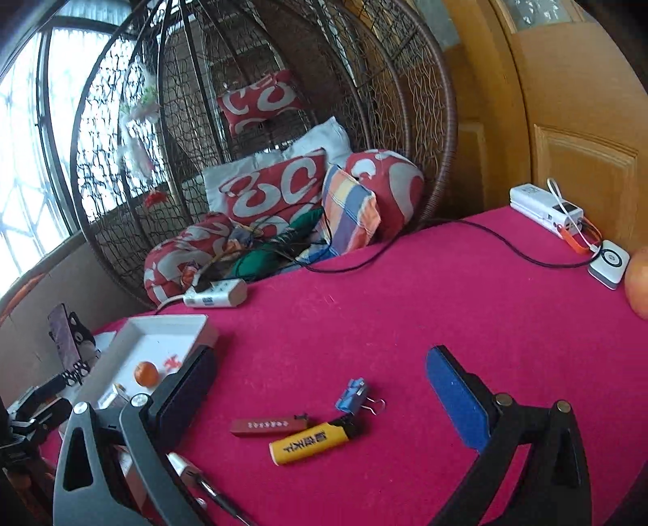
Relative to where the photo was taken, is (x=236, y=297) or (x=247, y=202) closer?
(x=236, y=297)

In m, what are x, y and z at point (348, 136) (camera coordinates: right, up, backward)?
(0.095, 0.475, -0.775)

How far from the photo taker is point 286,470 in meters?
0.165

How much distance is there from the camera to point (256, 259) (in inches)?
21.17

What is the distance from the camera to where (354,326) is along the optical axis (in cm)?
28.8

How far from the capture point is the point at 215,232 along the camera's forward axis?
27.27 inches

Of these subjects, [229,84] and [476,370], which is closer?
[476,370]

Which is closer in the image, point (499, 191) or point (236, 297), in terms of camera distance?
point (236, 297)

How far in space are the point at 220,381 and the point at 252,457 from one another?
0.117 metres

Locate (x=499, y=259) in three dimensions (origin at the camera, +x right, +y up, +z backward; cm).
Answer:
(24.8, 1.9, -28.2)

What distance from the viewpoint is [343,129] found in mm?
772

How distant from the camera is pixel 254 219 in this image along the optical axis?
2.554ft

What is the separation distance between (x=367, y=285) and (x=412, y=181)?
0.212 m

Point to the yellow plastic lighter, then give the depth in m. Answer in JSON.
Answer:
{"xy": [310, 441], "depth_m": 0.173}

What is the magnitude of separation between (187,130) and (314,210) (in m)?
0.646

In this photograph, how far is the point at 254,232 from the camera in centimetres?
76.5

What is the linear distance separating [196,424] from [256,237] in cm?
60.5

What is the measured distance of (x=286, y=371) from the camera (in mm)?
263
